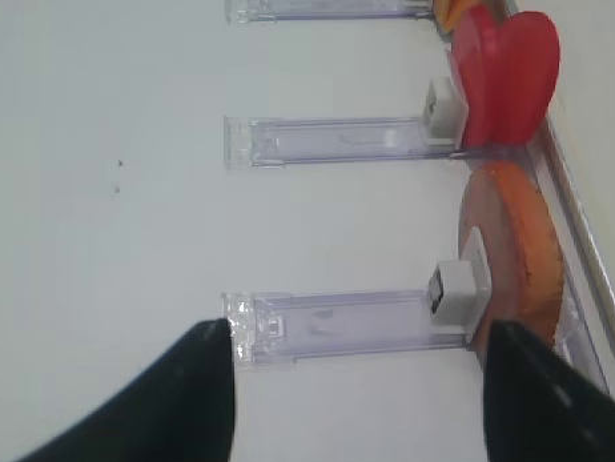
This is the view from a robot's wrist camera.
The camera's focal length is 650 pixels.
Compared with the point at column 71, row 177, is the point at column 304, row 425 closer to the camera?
Yes

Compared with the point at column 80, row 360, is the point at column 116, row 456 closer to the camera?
Yes

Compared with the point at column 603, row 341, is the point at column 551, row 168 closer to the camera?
No

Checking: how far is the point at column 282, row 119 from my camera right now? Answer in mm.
423 millimeters

